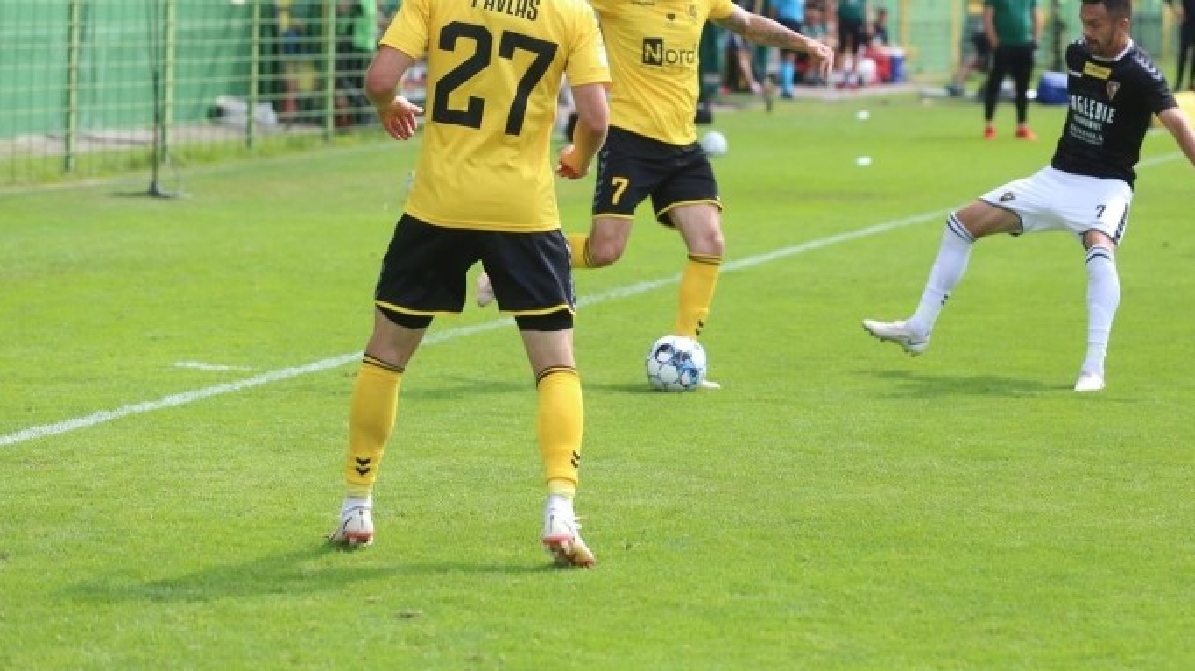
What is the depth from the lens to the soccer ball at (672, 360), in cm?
1050.8
